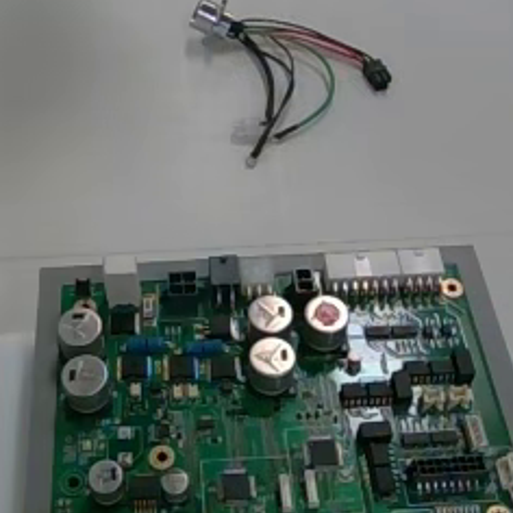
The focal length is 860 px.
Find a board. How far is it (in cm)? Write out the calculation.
Location: (401, 461)
Endpoints: (54, 451), (508, 426)
Apparent span = sqrt((508 - 54)^2 + (451 - 426)^2) = 455 px
Physical span: about 17.2 cm
Distance from the camera = focal length * physical span / apparent span = 860 * 17.2 / 455 = 32.5 cm
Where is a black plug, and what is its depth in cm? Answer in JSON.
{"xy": [370, 70], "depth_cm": 67.4}
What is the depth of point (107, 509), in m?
0.308
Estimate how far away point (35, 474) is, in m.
0.317
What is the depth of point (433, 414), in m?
0.327
